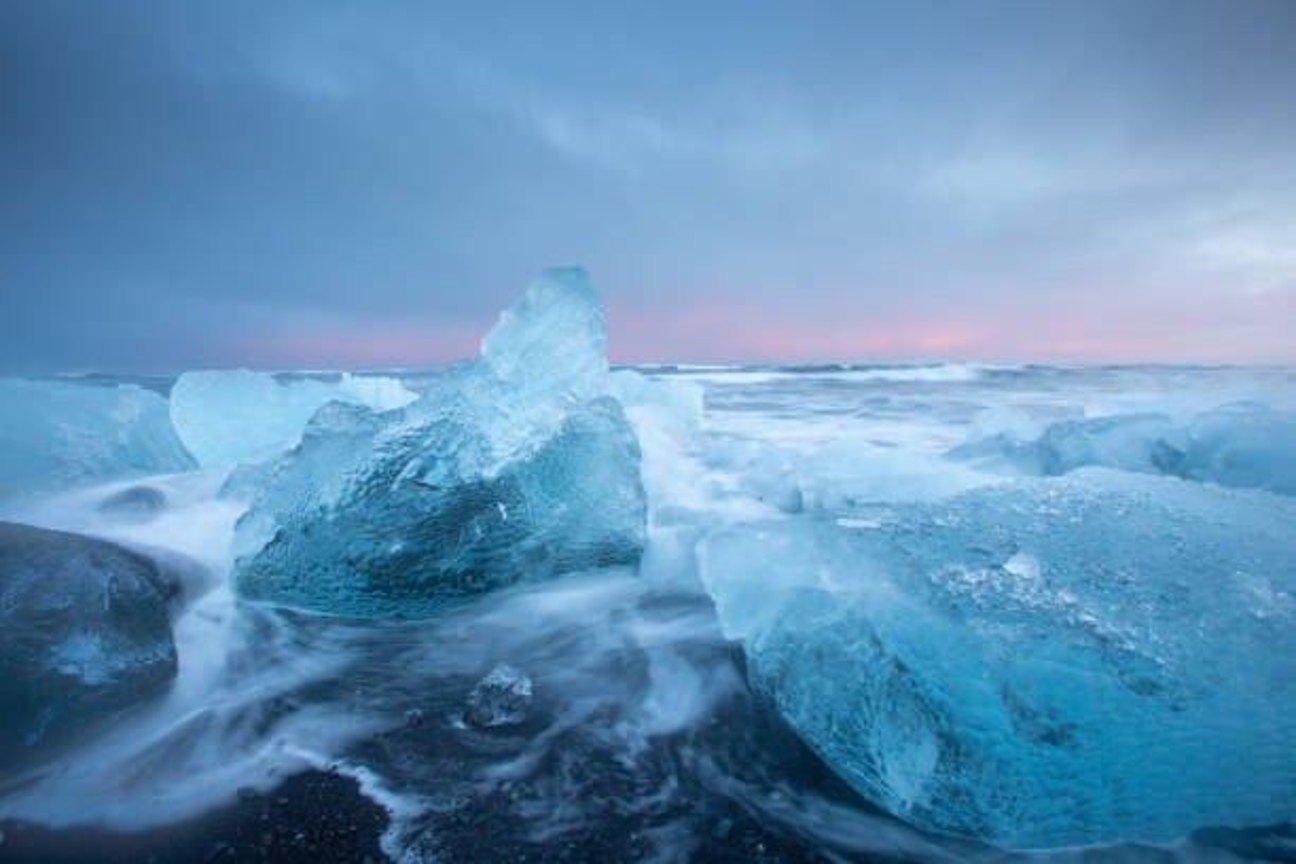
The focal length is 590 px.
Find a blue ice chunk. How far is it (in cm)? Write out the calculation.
Pixel: (456, 477)
Edges: (240, 587), (613, 401)
Apparent size = sqrt((613 - 240)^2 + (587 - 401)^2) = 417 px
True size: about 130.0 cm
Distance from the camera = focal length * true size / apparent size = 590 * 130.0 / 417 = 183.9 cm
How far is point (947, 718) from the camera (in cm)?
110.6
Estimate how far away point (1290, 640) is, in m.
1.121
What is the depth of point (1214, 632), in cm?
114.3
